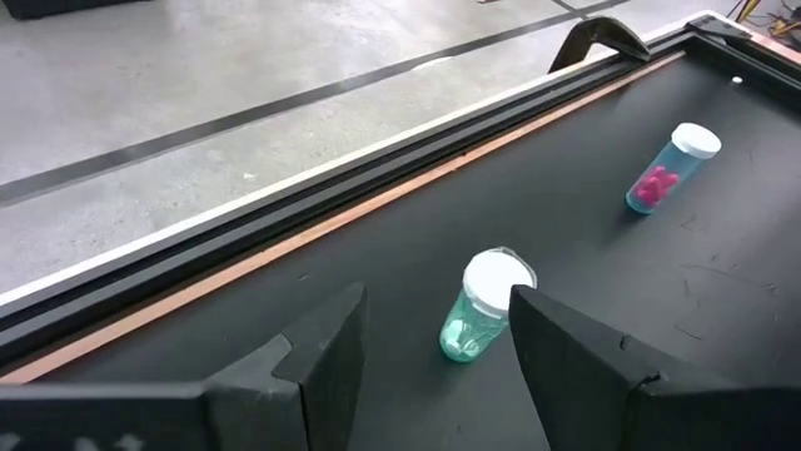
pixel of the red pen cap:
Not visible.
the white cap at (496, 278) horizontal offset from tool tip (cm; count right as positive):
2.6
